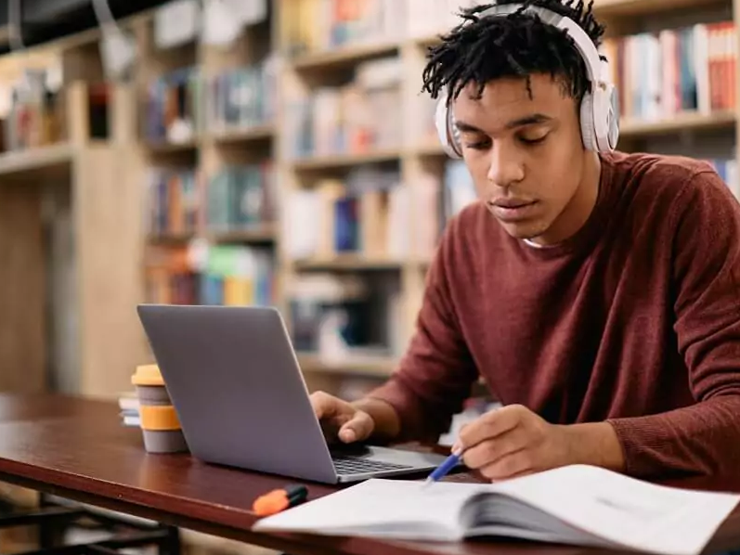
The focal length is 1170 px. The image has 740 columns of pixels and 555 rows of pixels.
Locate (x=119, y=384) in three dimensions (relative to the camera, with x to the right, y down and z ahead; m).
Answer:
(-1.05, 0.45, 4.91)

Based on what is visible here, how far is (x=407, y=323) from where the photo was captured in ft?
12.3

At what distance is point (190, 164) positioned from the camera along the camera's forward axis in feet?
17.0

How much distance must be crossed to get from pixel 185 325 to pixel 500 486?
0.53 meters

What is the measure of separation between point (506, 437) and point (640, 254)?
0.50 meters

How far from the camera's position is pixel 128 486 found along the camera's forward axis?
1.35 metres

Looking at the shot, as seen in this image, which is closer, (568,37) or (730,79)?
(568,37)

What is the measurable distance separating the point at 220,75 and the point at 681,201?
10.7 feet

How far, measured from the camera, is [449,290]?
6.32 ft

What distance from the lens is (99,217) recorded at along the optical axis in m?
4.90

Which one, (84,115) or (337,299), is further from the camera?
(84,115)

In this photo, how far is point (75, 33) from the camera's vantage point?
15.0ft

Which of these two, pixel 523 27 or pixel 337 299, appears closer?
pixel 523 27

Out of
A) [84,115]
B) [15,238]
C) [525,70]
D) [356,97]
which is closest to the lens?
[525,70]

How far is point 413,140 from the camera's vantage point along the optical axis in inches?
148

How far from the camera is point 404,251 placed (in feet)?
12.6

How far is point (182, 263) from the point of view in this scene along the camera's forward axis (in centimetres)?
494

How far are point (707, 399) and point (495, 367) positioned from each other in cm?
48

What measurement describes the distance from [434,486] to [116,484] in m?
0.39

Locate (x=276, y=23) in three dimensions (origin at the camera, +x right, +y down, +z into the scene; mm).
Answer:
(-349, -946, 4383)

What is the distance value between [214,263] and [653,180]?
10.4 feet

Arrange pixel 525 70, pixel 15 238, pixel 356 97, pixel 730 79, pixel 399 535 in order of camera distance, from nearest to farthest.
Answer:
pixel 399 535 < pixel 525 70 < pixel 730 79 < pixel 356 97 < pixel 15 238

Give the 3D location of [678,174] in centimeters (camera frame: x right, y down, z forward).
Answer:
(43, -14, 161)
